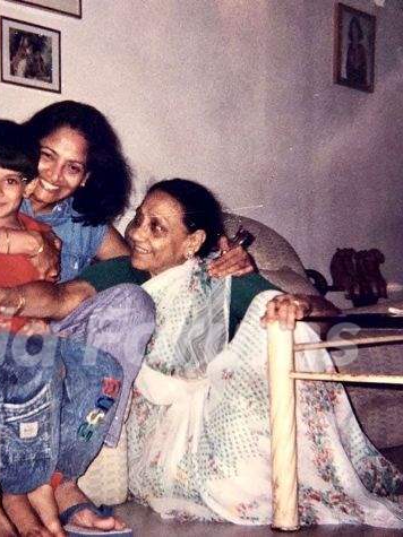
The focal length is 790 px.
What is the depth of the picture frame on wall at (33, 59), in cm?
281.1
